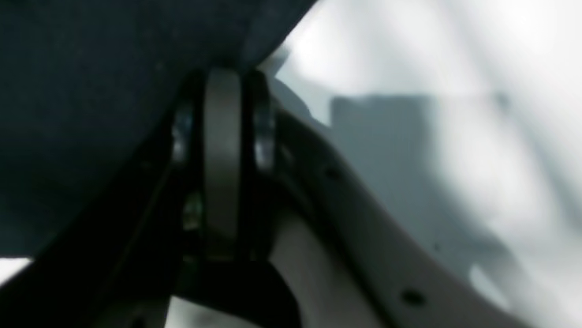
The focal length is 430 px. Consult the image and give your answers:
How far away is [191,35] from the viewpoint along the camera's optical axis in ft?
0.40

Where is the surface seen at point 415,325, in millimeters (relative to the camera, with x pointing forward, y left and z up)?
(55, -14, -19)

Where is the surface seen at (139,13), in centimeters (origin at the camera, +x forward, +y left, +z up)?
(11.8, 4.4, 4.4)

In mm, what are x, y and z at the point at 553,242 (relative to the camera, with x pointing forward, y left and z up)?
(142, -78, -23)

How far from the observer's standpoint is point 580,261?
143mm

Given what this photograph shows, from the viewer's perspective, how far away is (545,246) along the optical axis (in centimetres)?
14.3

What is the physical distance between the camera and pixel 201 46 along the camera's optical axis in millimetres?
122

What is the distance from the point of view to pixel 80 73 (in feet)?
0.40

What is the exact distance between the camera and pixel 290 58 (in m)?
0.13

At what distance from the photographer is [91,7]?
4.62 inches

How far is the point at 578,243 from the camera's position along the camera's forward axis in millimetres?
142

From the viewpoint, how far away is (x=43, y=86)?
0.12 metres
